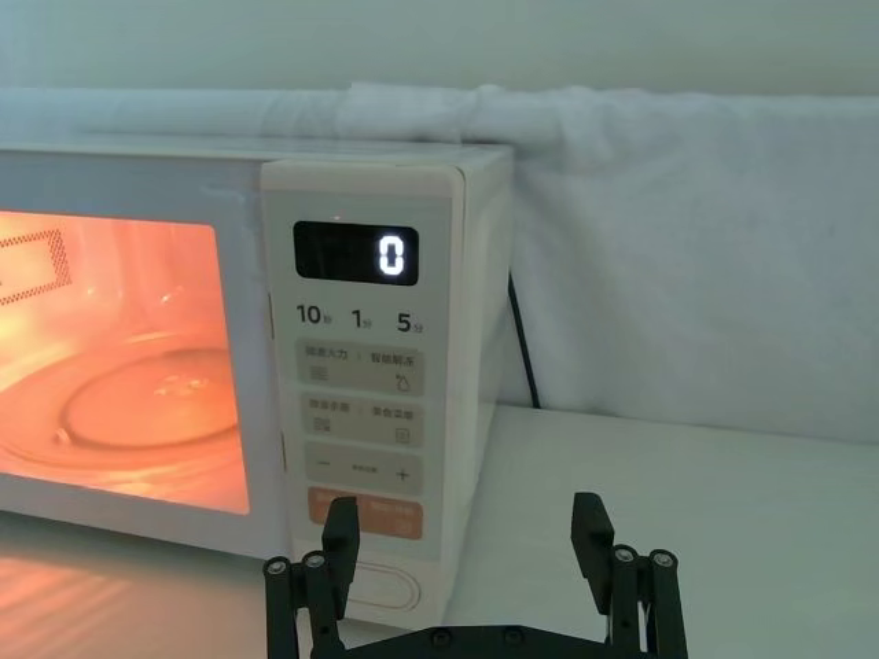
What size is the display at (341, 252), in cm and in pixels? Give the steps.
Physical size ≈ 5.2 cm
Endpoints: (294, 249), (418, 257)
Size in pixels = √((418 - 294)² + (257 - 249)²) = 124 px
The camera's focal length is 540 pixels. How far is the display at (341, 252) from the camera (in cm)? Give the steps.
Depth = focal length · physical size / size in pixels = 540 · 5.2 / 124 = 22.6 cm
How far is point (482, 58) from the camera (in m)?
0.529
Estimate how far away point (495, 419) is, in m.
0.522
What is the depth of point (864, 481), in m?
0.444
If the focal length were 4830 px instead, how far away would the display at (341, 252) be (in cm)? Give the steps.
Depth = focal length · physical size / size in pixels = 4830 · 5.2 / 124 = 202.5 cm
